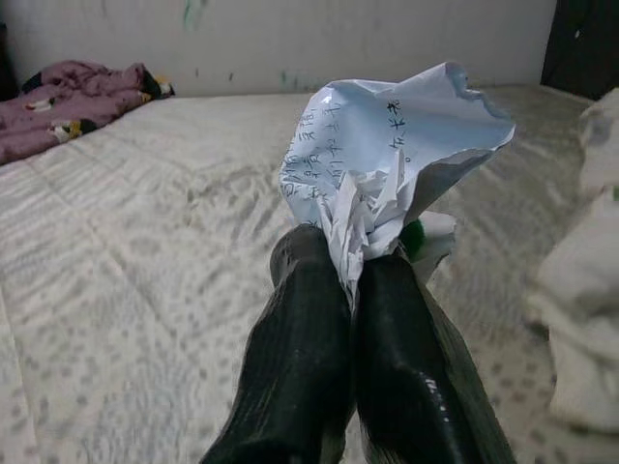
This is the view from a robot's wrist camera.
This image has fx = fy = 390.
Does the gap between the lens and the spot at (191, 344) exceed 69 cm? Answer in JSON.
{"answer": false}

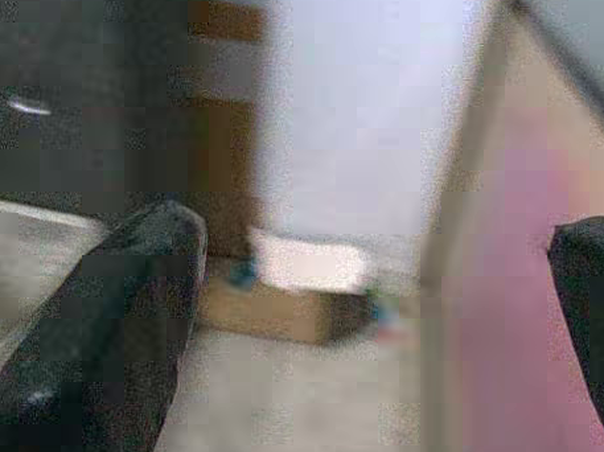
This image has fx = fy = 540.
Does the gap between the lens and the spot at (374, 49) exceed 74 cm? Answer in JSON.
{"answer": true}

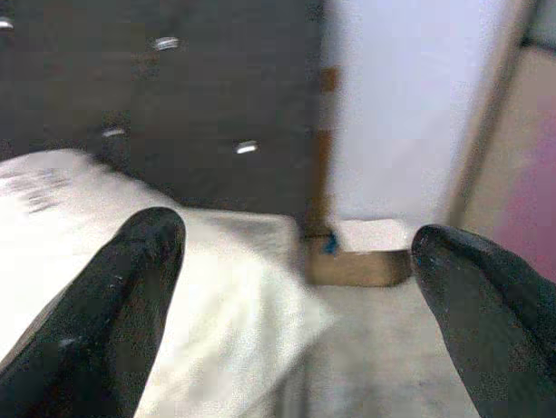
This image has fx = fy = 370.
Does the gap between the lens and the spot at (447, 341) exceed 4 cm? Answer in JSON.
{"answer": true}

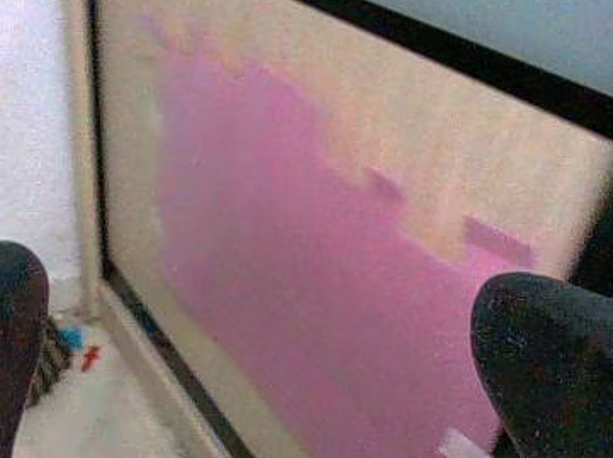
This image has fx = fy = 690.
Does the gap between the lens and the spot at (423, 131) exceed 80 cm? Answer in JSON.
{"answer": false}

